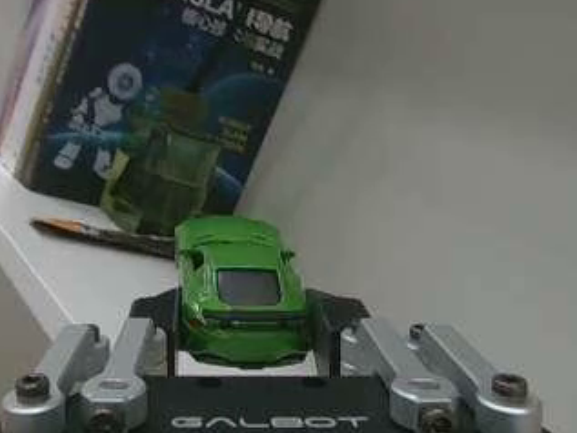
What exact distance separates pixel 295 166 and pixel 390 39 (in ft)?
0.427

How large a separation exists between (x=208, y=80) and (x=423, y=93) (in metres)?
0.184

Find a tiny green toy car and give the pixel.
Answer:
(241,288)

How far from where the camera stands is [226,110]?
611 mm

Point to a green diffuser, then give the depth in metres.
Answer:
(166, 173), 0.515 metres

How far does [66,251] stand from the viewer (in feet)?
1.430

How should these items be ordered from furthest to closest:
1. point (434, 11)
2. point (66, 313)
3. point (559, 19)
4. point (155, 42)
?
point (155, 42) → point (434, 11) → point (559, 19) → point (66, 313)

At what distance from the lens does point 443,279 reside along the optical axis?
0.475 meters

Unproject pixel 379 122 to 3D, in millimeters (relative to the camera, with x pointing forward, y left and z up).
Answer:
(539, -67, 70)

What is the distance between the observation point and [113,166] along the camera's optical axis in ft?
1.902

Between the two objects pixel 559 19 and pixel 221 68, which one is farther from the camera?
pixel 221 68

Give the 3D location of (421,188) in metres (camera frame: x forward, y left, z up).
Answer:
(0.500, -0.089, 0.020)

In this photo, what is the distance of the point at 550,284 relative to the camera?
421mm

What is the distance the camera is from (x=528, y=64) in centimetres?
45.4

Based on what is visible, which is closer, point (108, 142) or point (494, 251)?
point (494, 251)

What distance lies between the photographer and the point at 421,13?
525 millimetres

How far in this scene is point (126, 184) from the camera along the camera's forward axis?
55.2 cm

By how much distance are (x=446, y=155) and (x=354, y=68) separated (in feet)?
0.406

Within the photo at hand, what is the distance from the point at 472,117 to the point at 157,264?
0.230 meters
